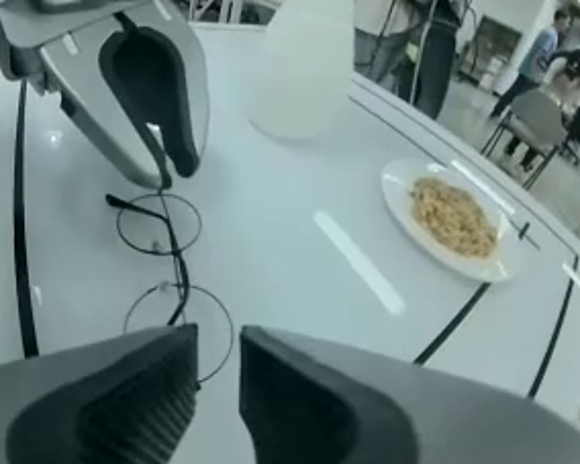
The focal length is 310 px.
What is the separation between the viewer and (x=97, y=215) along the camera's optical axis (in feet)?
0.604

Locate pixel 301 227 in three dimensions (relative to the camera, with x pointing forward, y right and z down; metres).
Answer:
(0.240, 0.009, -0.003)

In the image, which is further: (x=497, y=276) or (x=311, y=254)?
(x=497, y=276)

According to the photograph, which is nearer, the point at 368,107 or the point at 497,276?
the point at 497,276

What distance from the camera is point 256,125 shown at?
310mm

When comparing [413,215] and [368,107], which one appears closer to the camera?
[413,215]

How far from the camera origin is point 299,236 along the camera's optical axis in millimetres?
233

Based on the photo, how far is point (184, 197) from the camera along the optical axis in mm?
222

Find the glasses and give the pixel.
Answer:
(162, 229)

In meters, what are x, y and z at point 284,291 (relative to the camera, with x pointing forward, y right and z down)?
(0.199, -0.003, 0.038)

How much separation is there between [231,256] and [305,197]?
0.093 meters

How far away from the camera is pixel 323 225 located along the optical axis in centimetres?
24.9

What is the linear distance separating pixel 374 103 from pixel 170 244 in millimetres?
416

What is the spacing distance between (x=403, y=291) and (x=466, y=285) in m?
0.070

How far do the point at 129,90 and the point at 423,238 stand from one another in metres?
0.262

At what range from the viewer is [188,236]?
201mm

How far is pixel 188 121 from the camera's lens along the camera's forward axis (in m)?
0.174

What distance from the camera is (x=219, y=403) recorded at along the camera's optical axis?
14.5 cm
